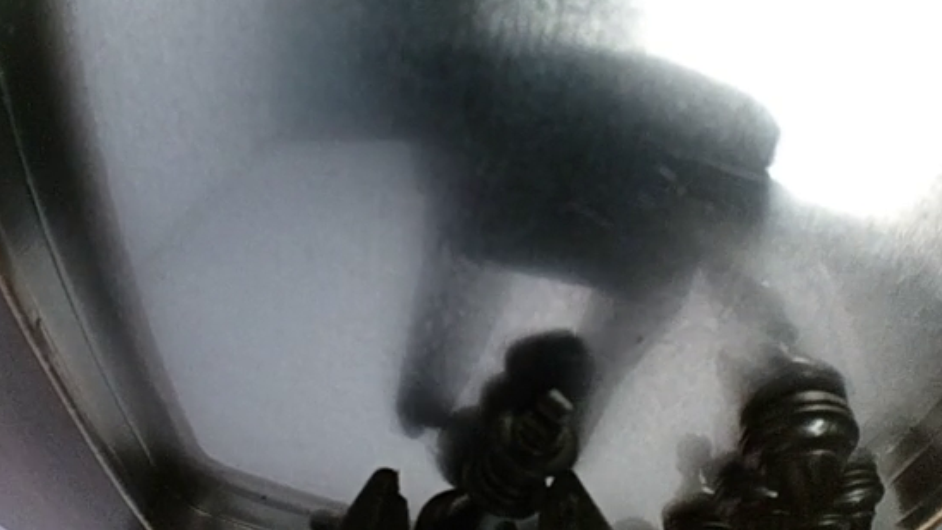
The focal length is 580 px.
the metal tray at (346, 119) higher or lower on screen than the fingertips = higher
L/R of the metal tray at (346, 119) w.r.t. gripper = left
